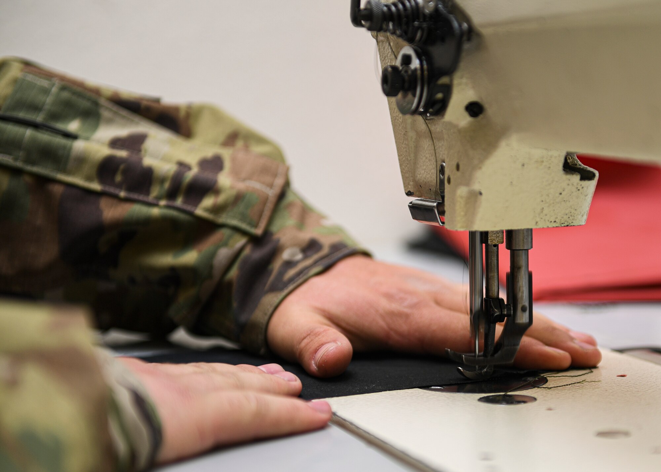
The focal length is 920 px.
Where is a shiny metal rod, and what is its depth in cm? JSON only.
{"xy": [476, 285], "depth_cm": 46.0}
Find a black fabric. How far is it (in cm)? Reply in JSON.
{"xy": [351, 379], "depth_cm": 47.7}
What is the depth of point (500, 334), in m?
0.470
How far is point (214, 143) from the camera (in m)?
0.640
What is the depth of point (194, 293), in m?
0.575
